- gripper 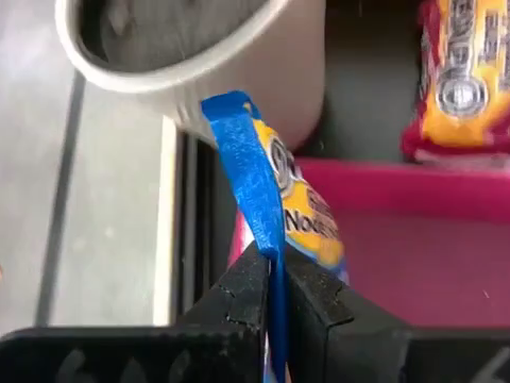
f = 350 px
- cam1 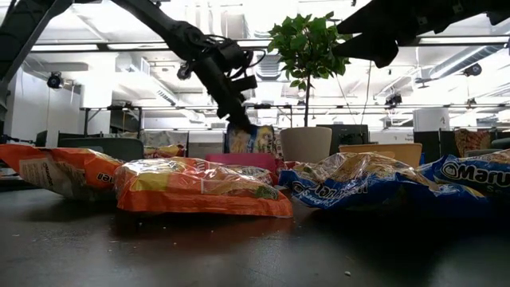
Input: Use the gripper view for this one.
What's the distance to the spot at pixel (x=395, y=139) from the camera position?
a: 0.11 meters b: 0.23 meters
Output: b
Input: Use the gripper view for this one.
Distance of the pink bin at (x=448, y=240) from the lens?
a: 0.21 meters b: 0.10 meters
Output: a
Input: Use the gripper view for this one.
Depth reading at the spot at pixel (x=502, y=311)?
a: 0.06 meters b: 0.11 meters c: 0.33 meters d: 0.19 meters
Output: d
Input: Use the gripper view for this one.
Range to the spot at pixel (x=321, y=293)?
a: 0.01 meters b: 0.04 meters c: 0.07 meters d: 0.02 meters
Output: c
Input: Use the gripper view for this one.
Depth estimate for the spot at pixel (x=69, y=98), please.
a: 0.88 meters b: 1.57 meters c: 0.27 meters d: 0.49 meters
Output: b
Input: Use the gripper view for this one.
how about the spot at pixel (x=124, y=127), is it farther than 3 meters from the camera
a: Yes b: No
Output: b
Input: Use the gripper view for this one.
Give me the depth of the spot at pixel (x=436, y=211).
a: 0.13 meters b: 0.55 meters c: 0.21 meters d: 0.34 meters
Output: c
